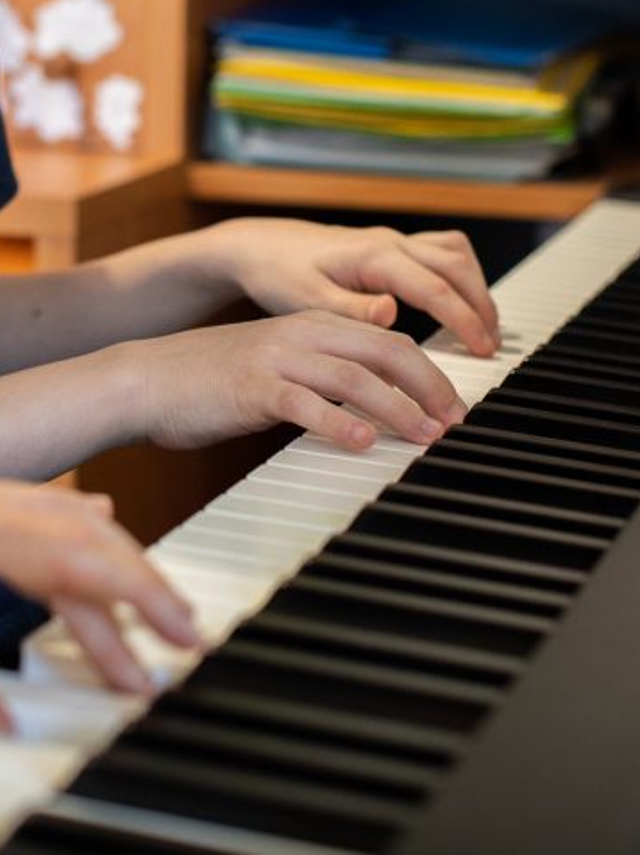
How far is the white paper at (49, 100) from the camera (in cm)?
192.0
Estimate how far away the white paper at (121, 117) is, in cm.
190.2
